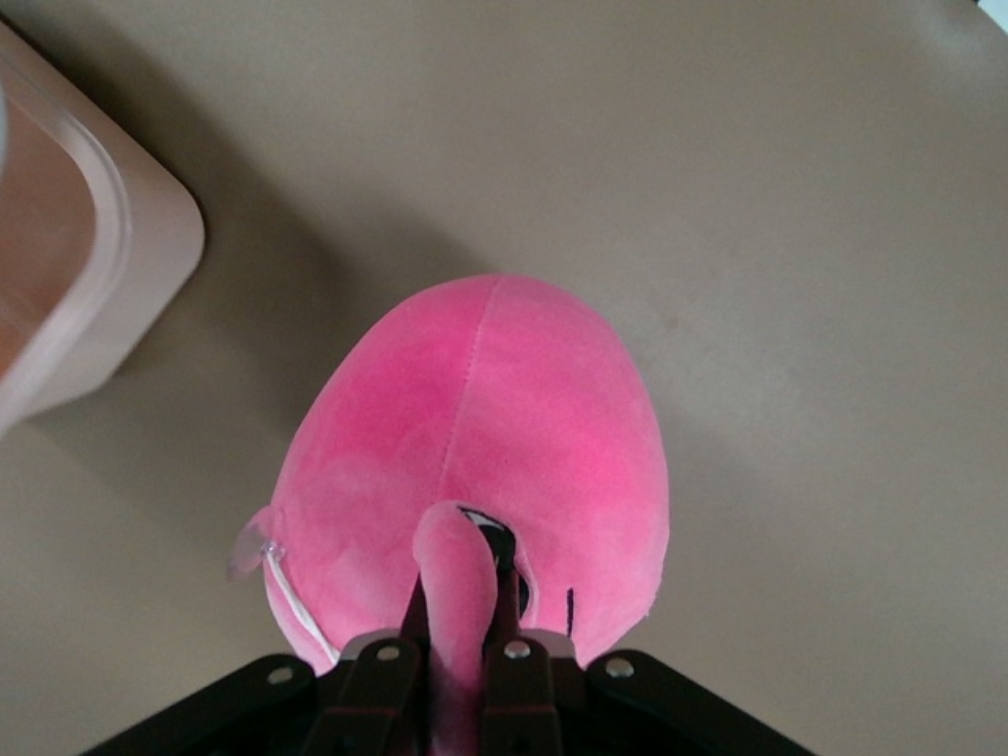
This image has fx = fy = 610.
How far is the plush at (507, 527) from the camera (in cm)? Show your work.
Physical size ≈ 13.0 cm
Edges: (320, 393), (637, 620)
Size in pixels = √((637 - 320)² + (620 - 393)²) = 390 px
Distance = focal length × physical size / size in pixels = 610 × 13.0 / 390 = 20.3 cm
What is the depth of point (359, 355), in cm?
21.4
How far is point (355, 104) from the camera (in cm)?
43.2
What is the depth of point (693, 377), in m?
0.45
